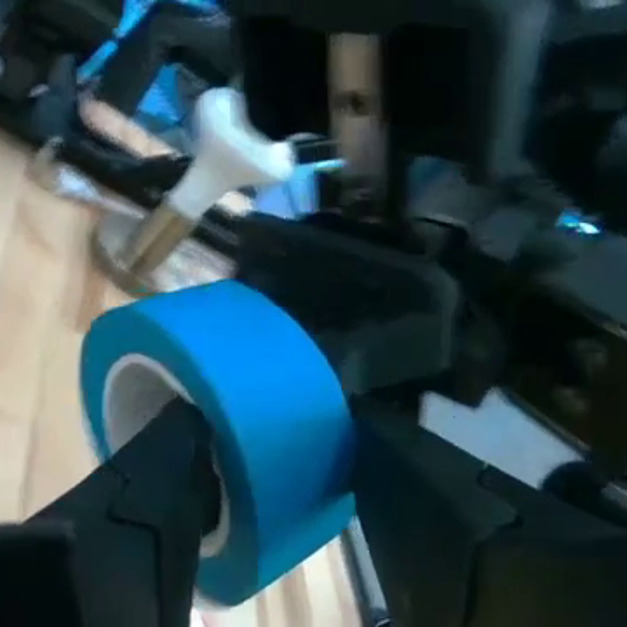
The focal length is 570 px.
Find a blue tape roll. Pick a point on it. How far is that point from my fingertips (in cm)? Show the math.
Where the fingertips would meet: at (285, 417), depth ≈ 11.0 cm
Blue tape roll: at (201, 342), depth ≈ 9.8 cm
Ahead = object depth - fingertip depth = 9.8 - 11.0 = -1.2 cm
Right of the fingertips ≈ -1.6 cm
Down from the fingertips ≈ -1.5 cm
Total distance = sqrt(ahead^2 + right^2 + down^2) = sqrt((-1.2)^2 + (-1.6)^2 + (-1.5)^2) = 2.5 cm
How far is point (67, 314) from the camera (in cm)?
42.8
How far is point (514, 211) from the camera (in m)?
0.167
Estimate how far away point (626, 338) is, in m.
0.134
